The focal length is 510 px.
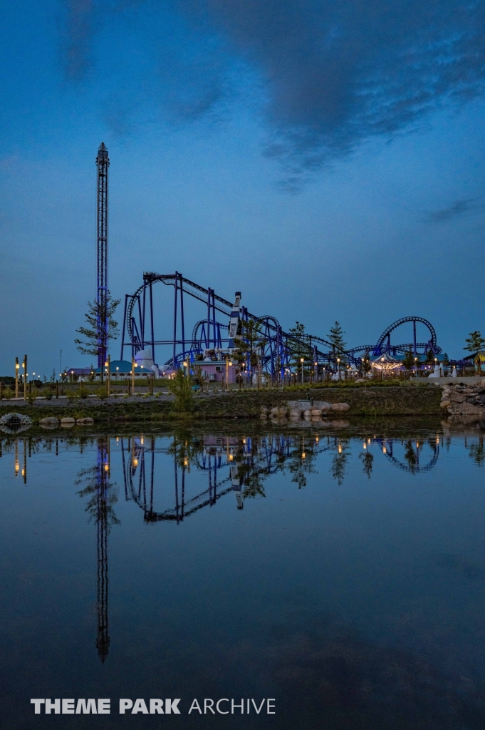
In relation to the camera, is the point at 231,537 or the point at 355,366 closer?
the point at 231,537

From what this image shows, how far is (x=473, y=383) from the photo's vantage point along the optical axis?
30.4m

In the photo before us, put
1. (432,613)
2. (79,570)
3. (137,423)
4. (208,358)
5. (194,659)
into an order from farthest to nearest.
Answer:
(208,358)
(137,423)
(79,570)
(432,613)
(194,659)

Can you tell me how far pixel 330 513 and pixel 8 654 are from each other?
408cm

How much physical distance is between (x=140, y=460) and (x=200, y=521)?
4981 millimetres

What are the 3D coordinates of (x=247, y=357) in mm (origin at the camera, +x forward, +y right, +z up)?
(40000, 391, 586)

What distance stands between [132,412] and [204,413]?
328 cm

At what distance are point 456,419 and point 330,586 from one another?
19590 millimetres

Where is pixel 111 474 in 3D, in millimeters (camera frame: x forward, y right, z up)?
(9094, -2334, -1947)

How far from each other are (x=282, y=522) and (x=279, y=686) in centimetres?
317

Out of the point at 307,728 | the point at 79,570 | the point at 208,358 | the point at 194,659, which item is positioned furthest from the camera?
the point at 208,358

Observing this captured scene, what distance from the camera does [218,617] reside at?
353 centimetres

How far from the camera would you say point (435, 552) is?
4.85 meters

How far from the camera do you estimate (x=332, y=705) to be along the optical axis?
2646mm

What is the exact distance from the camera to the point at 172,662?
302 centimetres

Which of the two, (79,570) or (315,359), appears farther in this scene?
(315,359)

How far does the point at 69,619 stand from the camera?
11.8 ft

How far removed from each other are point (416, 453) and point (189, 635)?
9.10m

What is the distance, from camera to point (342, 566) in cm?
450

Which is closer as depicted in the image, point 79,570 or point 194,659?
point 194,659

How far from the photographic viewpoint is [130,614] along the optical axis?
361 centimetres

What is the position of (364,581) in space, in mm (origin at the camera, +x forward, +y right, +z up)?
(4164, 993, -1763)

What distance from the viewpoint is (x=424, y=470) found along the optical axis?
9.19 m
